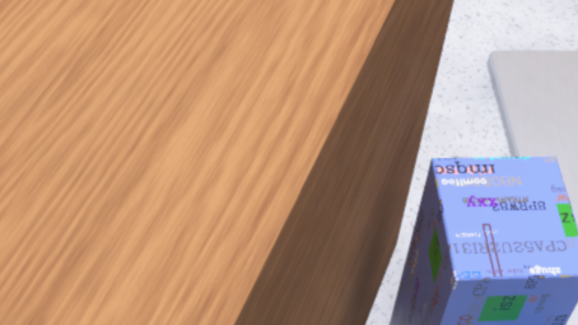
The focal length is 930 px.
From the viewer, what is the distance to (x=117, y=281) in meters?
0.222

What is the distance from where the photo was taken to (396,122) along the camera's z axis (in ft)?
1.337

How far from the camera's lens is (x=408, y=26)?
341 mm

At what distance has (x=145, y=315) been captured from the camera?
0.217 meters

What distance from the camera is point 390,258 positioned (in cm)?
64.1

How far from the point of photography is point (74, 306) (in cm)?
21.7

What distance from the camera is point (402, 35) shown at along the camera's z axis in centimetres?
33.5

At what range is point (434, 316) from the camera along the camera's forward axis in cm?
46.3

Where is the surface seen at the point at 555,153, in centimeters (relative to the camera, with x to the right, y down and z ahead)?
(20.6, -0.7, 70.6)

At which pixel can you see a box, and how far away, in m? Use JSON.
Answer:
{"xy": [481, 296], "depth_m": 0.432}

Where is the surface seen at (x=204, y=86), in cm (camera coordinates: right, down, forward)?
(-2.4, -2.2, 26.3)
